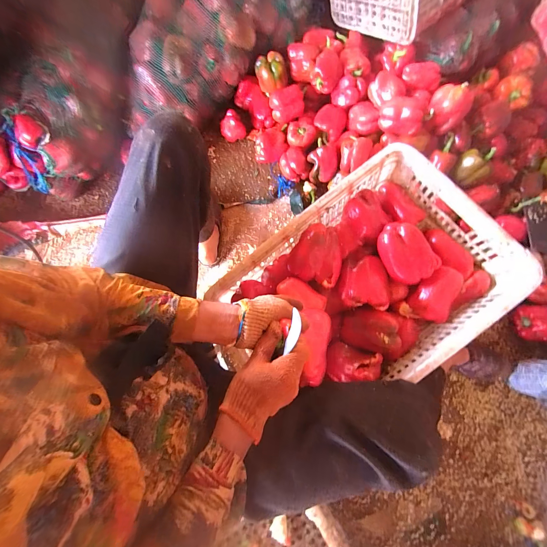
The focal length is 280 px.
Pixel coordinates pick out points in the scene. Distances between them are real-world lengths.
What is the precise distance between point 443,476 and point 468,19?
50.21 inches

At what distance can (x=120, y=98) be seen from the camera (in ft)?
2.671

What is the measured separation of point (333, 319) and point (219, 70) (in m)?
0.858

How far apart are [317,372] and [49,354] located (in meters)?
0.337

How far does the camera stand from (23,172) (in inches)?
31.29

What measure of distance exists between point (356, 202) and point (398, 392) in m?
0.369

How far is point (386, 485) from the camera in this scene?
1.272ft

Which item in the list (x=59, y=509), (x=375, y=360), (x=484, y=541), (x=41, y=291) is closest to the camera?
(x=59, y=509)

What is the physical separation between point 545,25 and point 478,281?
32.83 inches

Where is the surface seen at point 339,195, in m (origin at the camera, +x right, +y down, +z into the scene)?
(0.132, -0.155, 0.561)

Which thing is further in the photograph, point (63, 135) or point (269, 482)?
point (63, 135)

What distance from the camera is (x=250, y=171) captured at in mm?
945

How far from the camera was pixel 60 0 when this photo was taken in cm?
73.5

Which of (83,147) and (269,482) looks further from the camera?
(83,147)

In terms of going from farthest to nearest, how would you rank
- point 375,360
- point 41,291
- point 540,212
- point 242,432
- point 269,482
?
1. point 540,212
2. point 375,360
3. point 269,482
4. point 242,432
5. point 41,291

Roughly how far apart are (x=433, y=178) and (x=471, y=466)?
73.1cm

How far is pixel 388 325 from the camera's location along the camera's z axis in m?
0.557

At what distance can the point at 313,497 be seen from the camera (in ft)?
1.294

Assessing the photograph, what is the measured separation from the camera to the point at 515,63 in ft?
3.013

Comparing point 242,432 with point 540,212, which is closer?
point 242,432

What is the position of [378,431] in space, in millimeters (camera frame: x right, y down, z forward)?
(151, 227, 404)

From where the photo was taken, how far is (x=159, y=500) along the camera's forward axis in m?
0.308

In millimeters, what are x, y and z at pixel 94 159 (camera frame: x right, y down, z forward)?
(-516, -328, 809)
